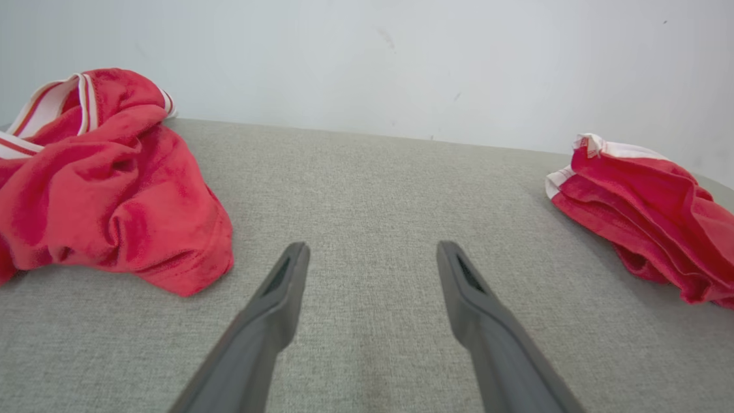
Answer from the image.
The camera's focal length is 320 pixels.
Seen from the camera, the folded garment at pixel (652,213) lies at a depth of 21.4 centimeters.
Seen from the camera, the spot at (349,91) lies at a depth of 61.4 centimeters.
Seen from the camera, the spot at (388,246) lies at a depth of 21.5 centimeters.
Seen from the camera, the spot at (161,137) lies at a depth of 25.7 centimeters.
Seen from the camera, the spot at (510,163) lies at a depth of 37.3 centimeters.
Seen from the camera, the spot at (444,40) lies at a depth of 57.8 centimeters.
